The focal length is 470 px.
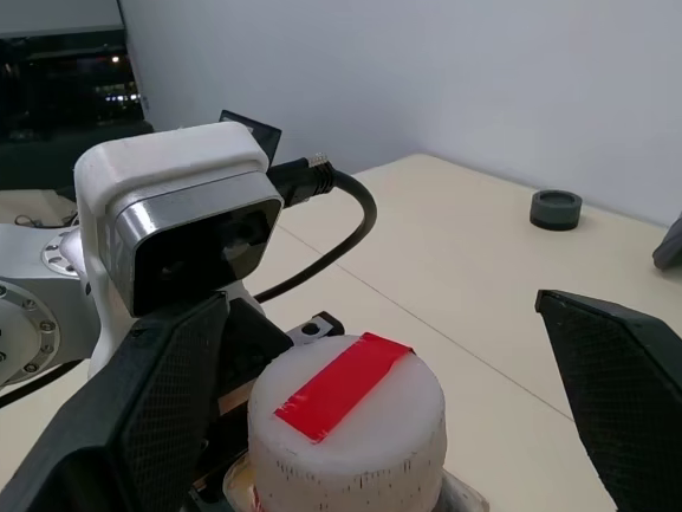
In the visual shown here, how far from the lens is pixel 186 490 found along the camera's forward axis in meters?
0.076

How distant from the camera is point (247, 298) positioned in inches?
6.82

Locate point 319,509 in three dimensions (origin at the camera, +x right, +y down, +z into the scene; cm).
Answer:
(-0.4, 4.8, 8.7)

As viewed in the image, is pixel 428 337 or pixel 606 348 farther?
pixel 428 337

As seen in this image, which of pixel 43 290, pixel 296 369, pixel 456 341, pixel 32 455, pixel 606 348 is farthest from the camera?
pixel 456 341

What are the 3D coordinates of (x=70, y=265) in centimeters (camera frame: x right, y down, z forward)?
(-11.8, 0.4, 20.0)

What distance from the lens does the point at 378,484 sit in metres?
0.086

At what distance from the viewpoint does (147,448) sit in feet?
0.204

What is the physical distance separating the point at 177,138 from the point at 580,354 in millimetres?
103

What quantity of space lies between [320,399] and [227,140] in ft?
0.229

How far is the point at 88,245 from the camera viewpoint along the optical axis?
0.124 metres

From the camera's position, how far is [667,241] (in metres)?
0.505

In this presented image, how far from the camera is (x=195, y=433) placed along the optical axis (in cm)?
7.9

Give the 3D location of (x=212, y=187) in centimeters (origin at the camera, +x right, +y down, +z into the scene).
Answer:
(-3.2, -1.7, 11.4)

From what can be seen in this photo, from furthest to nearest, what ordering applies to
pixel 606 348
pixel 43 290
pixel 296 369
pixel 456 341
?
pixel 456 341, pixel 43 290, pixel 296 369, pixel 606 348

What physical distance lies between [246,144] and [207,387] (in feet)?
0.212

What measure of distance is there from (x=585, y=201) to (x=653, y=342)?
70.9 centimetres

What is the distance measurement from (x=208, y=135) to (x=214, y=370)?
0.062 meters

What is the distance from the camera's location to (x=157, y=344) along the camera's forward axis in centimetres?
7.1

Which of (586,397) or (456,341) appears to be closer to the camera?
(586,397)

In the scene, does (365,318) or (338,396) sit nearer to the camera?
(338,396)

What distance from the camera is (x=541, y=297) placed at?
102 millimetres

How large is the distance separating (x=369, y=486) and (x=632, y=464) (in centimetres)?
4.4
